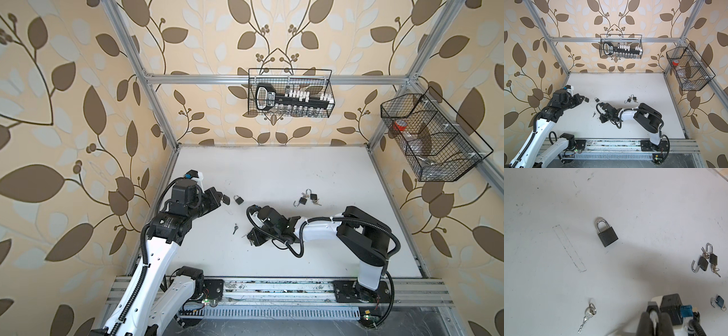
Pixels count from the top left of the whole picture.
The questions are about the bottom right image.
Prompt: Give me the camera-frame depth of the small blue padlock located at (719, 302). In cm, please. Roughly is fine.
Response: 46 centimeters.

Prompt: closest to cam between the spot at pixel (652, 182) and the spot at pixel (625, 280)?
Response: The spot at pixel (625, 280).

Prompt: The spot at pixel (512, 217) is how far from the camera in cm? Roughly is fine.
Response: 29 centimeters.

